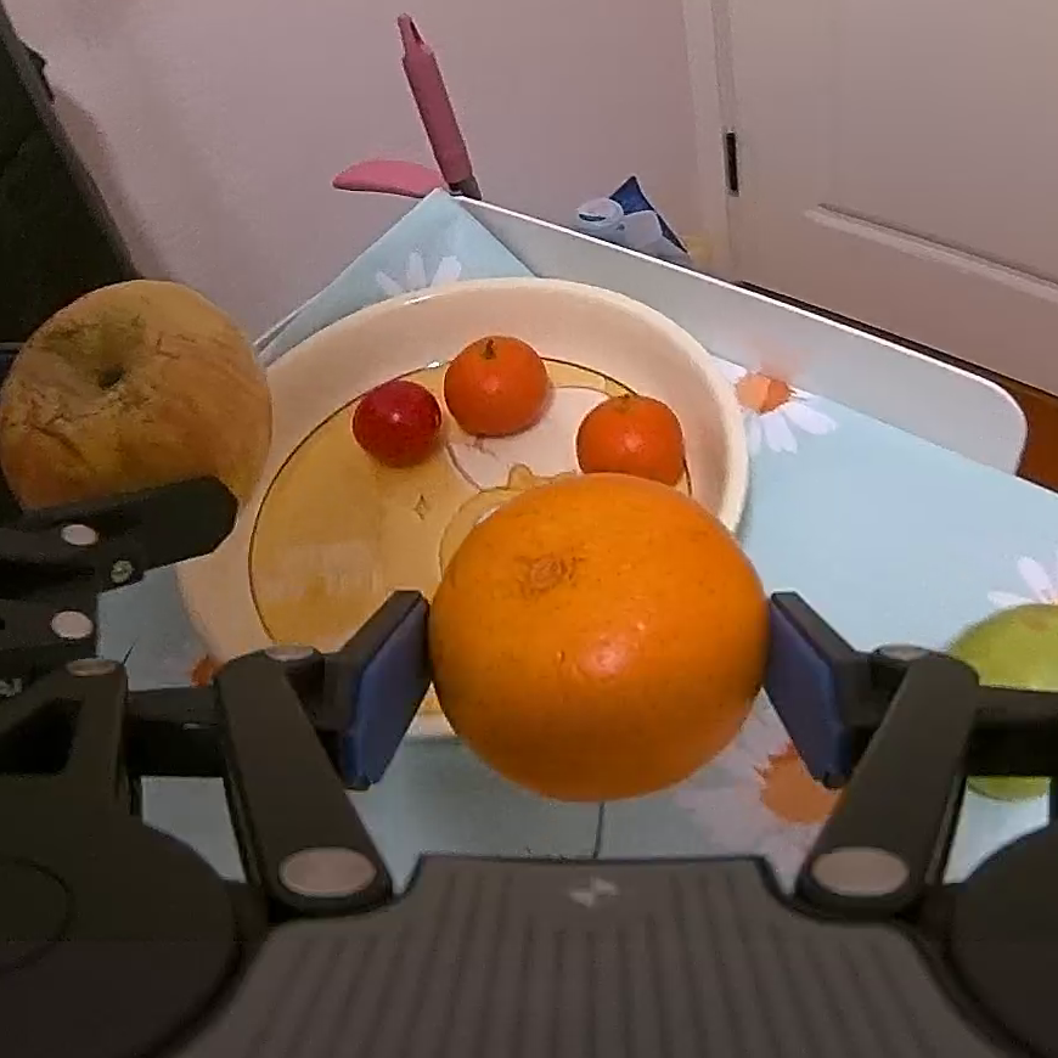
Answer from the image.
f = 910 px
Could a parallel gripper set to 3 inches close around the orange located at (602, 615)? Format: JSON
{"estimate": true}
Compute the depth of the plate in camera coordinates. Measure in inches. Format: JSON
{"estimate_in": 12.7}
So how far is the light blue daisy-print cloth located at (885, 528) from the plate located at (332, 533)? Measure in inches. Format: JSON
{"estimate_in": 7.8}
